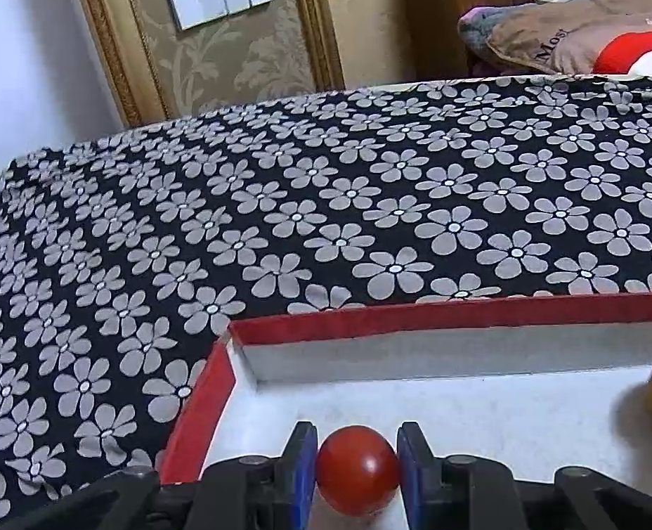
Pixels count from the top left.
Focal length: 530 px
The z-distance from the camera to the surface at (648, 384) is 6.7 inches.
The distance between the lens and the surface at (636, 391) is 6.7 inches.
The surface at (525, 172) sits 12.3 inches from the camera.
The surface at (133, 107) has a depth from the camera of 30.3 inches.
